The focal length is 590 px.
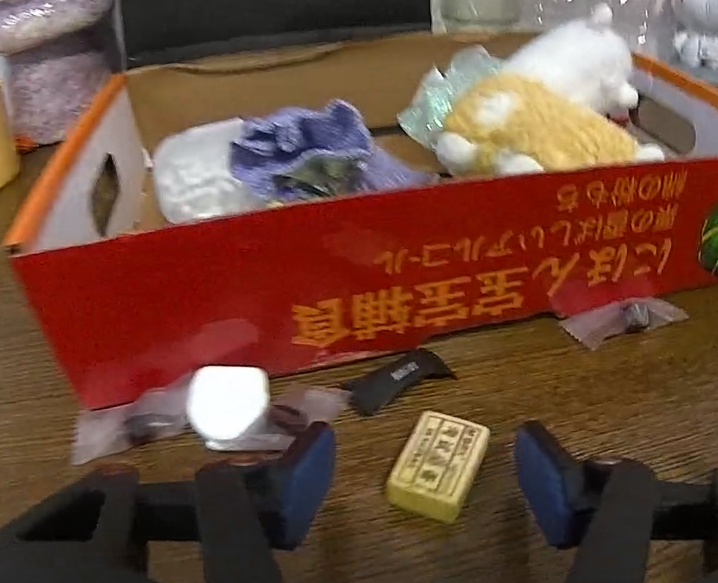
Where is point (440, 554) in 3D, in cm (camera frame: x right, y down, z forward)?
(2.1, 7.4, 15.2)

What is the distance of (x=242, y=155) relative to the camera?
0.230 meters

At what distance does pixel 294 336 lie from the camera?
0.201 m

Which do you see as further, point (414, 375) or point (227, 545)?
point (414, 375)

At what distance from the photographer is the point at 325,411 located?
19.6cm

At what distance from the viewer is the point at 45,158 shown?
1.431 ft

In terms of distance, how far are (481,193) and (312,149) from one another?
0.246 feet

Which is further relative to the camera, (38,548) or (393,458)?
(393,458)

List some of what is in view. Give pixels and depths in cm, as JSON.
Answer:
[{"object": "white packet", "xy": [195, 173], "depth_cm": 24.7}, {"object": "white-and-yellow plush toy", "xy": [548, 111], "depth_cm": 23.1}, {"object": "black clip", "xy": [403, 381], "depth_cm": 20.2}, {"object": "tan stamped block", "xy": [439, 465], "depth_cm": 16.3}, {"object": "red cardboard box", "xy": [352, 275], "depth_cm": 19.0}, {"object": "purple cloth", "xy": [313, 150], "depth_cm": 21.8}]

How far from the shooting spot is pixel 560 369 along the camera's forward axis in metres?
0.207

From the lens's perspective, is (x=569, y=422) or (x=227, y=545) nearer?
(x=227, y=545)

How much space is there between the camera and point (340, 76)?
0.372 m

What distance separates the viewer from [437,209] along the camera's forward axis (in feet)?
0.594

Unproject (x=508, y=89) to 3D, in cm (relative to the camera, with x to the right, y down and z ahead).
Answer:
(6.7, -9.3, 25.2)

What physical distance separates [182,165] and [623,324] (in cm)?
20.1

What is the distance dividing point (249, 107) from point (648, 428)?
1.012 ft

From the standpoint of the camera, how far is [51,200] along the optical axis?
19.8cm

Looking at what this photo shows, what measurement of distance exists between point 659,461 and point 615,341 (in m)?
0.061
